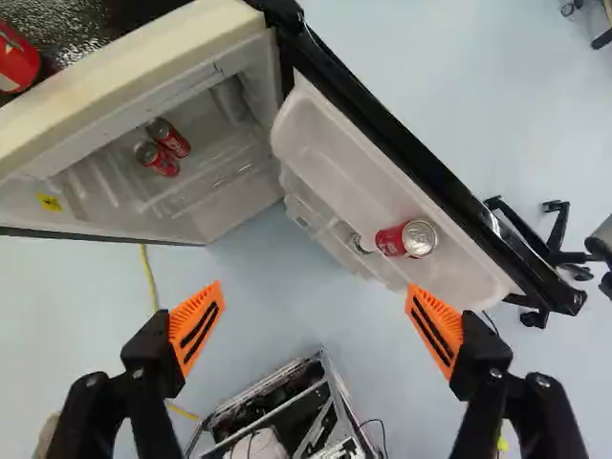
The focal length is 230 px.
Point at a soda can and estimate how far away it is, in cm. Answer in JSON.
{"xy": [413, 238], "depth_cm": 31.6}
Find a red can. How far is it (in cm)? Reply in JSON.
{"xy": [160, 129], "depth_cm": 51.5}
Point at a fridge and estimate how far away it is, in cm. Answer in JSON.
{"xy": [279, 123], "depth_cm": 29.8}
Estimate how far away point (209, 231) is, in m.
0.94
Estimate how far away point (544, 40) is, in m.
1.25
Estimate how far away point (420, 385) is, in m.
1.05
